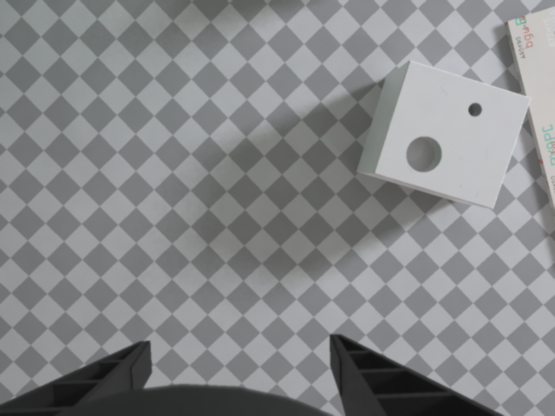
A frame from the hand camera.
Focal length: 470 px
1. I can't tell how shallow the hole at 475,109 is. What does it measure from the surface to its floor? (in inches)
0.4 inches.
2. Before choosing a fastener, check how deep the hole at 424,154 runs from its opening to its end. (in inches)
0.4 inches.
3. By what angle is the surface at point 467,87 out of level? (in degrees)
0 deg.
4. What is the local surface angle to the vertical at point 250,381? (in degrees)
90 deg.
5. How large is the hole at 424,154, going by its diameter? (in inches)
0.7 inches.
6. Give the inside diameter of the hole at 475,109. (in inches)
0.3 inches.
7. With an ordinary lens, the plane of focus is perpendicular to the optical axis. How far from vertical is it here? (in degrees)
84 deg.
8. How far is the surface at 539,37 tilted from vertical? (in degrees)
90 deg.
